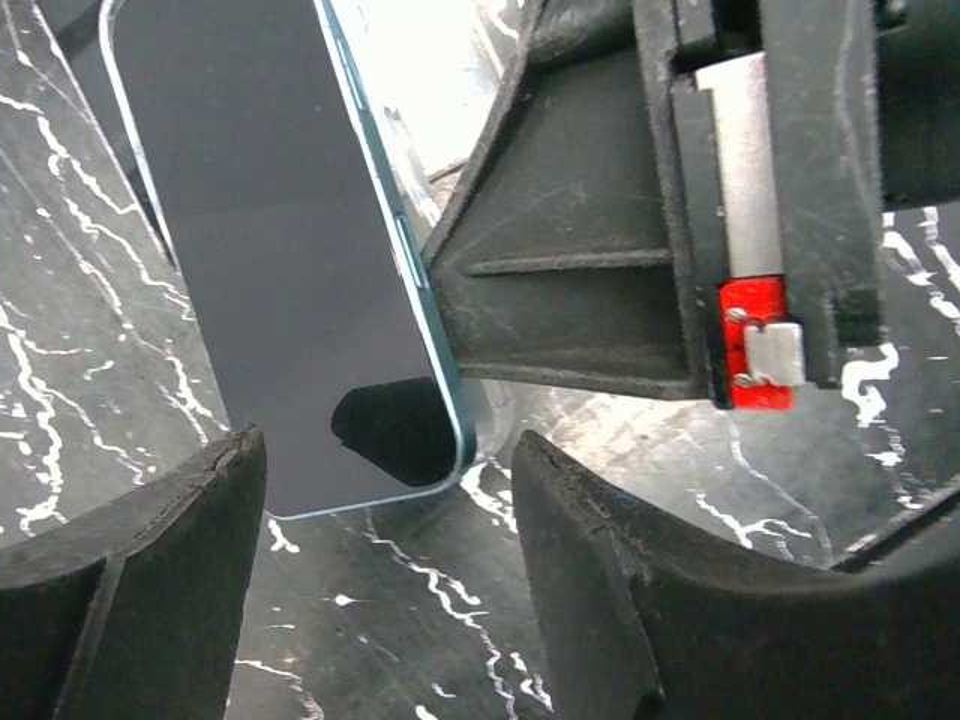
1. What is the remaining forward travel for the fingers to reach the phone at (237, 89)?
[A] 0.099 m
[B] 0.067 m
B
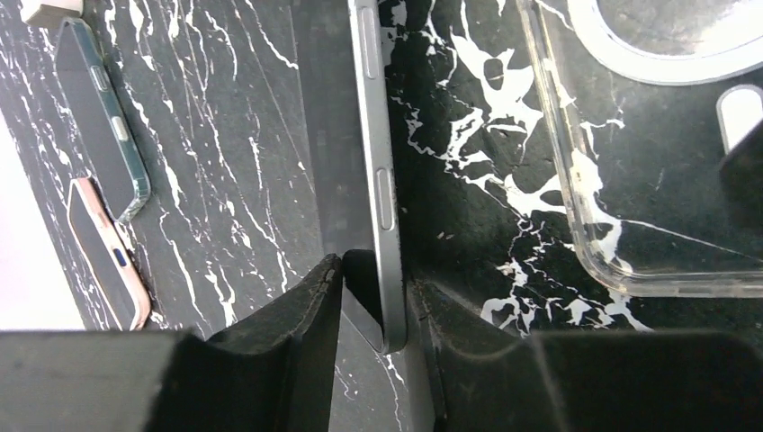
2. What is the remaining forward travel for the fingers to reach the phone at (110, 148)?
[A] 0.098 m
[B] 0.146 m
B
